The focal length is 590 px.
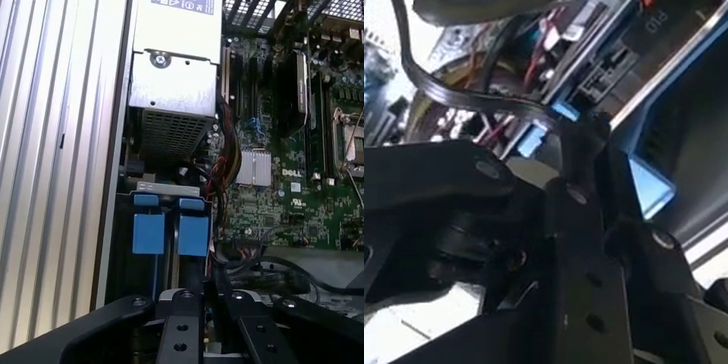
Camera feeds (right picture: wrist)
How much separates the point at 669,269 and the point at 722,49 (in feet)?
0.71

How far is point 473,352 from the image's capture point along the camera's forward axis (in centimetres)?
8.0

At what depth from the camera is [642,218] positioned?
13.1cm

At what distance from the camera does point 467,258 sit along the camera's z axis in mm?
111

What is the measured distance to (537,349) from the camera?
0.08m

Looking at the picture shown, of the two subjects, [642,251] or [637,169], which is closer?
[642,251]

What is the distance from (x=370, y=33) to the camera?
357 millimetres

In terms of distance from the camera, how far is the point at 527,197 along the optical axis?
118 mm

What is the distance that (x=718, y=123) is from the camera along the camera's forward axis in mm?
255

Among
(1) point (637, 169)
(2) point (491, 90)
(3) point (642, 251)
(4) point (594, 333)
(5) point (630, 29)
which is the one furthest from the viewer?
(2) point (491, 90)

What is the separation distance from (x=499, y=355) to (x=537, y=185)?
0.05 meters

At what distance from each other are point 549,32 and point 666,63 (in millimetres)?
112

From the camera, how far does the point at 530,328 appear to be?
0.289 ft

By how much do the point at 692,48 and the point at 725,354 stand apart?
11.2 centimetres

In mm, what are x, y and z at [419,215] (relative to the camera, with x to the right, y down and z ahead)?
(-21, 6, 100)

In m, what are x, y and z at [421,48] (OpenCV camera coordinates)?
(-0.074, -0.080, 0.356)

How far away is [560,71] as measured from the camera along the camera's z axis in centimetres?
20.7

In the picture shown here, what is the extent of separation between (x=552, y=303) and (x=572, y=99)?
11.9 centimetres

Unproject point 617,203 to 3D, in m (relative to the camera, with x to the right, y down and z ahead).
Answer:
(0.016, 0.005, 0.133)

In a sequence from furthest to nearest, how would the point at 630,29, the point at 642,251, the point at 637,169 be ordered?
the point at 637,169 → the point at 630,29 → the point at 642,251
